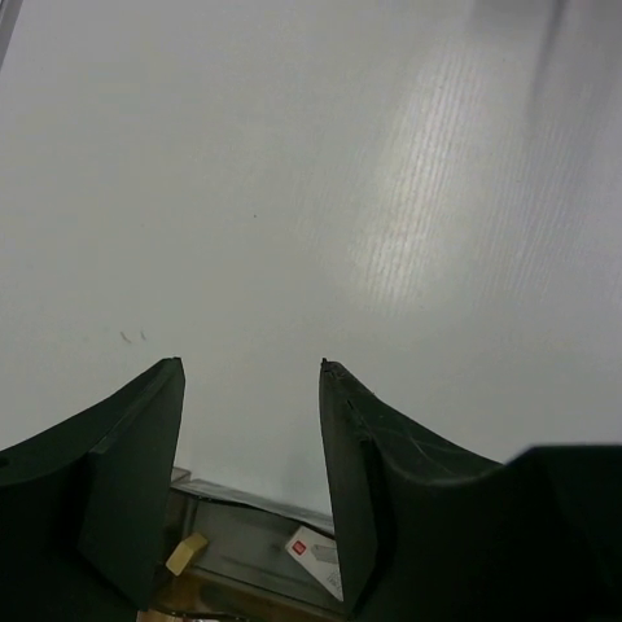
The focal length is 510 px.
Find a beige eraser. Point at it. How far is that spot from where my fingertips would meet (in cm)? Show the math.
Where the fingertips would meet: pixel (246, 374), depth ≈ 14.9 cm
Beige eraser: pixel (188, 550), depth ≈ 36.9 cm
Ahead = object depth − fingertip depth = 36.9 − 14.9 = 22.0 cm
Right of the fingertips ≈ -5.2 cm
Down from the fingertips ≈ 15.6 cm
Straight-line distance = √(ahead² + right² + down²) = √(22.0² + (-5.2)² + 15.6²) = 27.5 cm
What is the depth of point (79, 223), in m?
0.46
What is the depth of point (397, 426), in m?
0.09
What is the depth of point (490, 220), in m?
0.38
